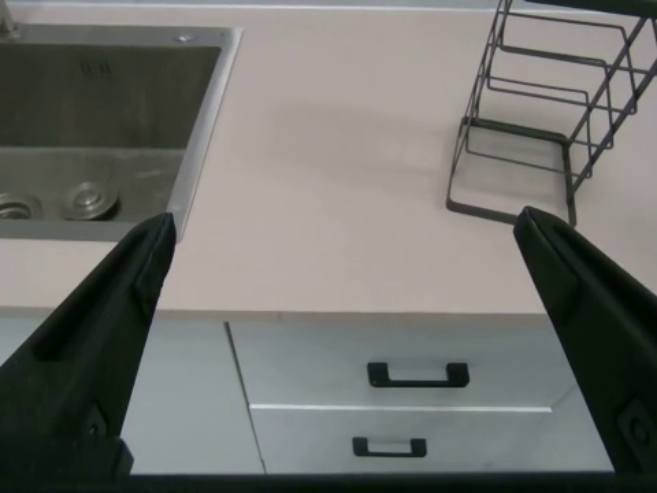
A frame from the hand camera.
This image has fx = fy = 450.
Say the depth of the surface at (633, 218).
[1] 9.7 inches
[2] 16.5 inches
[2] 16.5 inches

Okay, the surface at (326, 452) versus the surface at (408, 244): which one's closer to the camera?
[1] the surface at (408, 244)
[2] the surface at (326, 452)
[1] the surface at (408, 244)

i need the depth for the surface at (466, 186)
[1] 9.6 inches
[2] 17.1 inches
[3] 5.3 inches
[2] 17.1 inches

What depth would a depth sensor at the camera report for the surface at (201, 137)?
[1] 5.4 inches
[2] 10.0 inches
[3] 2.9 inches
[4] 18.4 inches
[4] 18.4 inches

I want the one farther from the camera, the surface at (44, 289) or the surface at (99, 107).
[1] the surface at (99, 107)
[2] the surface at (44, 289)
[1] the surface at (99, 107)

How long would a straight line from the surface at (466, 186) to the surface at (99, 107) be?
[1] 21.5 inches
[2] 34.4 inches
[1] 21.5 inches

